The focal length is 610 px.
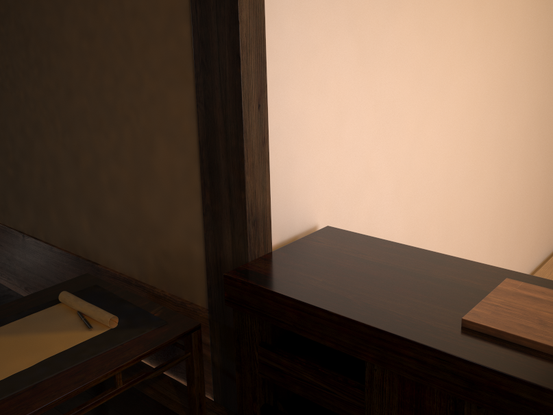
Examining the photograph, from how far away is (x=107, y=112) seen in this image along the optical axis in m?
2.05

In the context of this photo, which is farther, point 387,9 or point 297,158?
point 387,9

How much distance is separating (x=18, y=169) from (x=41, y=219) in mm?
242

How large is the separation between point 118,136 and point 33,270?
0.99 meters

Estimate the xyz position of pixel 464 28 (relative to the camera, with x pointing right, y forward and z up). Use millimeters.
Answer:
(832, 2652, 789)

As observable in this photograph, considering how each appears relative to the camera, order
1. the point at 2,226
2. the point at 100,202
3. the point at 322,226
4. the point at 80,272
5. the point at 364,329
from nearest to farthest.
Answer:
the point at 364,329 → the point at 322,226 → the point at 100,202 → the point at 80,272 → the point at 2,226

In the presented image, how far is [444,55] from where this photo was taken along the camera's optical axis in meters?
2.54

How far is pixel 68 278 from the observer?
2483 mm

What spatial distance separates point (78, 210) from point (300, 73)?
1.06m

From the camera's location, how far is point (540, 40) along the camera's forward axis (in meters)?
3.42

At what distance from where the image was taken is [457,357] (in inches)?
49.5

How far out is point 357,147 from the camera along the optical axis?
215 centimetres

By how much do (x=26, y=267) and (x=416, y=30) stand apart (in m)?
1.96

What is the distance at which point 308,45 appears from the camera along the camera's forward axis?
184 cm

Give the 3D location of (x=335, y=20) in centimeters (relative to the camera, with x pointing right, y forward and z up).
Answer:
(19, 192, 60)

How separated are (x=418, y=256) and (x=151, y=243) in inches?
34.8

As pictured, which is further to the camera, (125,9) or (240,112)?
(125,9)

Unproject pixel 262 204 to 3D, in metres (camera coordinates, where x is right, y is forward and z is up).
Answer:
(-0.04, 1.75, 0.01)

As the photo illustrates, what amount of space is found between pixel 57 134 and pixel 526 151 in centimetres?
262

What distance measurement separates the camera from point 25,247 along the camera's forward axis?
105 inches

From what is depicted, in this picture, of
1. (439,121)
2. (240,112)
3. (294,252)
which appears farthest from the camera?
(439,121)

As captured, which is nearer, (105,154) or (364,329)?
(364,329)

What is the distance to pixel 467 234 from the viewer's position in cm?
307
